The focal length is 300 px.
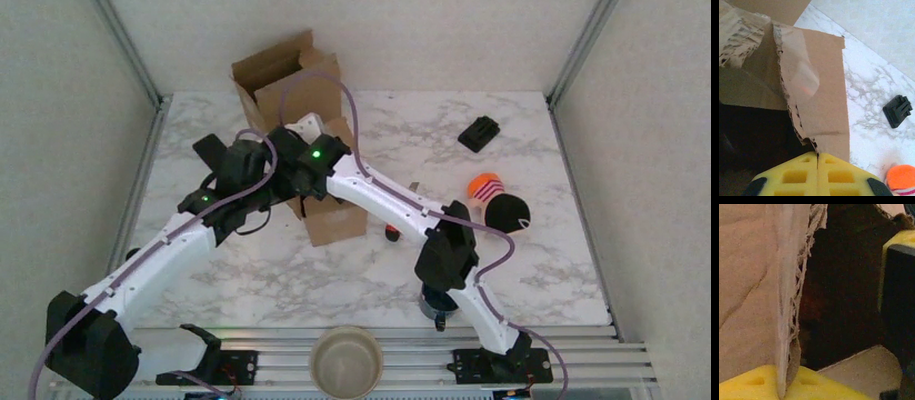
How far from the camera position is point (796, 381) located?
81 millimetres

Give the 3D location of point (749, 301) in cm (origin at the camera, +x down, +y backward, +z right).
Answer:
(0.0, -11.8, -2.8)

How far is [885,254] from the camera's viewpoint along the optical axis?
0.123m

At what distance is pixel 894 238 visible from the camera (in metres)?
0.136

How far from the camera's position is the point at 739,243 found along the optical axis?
117 millimetres

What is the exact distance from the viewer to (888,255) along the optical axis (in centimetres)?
12.0

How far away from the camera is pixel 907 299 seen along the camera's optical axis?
112mm

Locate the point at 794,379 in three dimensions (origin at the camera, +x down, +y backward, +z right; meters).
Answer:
(0.021, -0.082, -0.006)

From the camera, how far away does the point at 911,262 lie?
0.345 ft

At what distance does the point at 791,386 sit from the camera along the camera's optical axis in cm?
7.8

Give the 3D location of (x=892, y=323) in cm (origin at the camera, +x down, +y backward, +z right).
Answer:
(0.9, -12.6, 3.0)

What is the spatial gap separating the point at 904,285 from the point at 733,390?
71 millimetres

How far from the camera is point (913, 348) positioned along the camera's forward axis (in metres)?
0.113
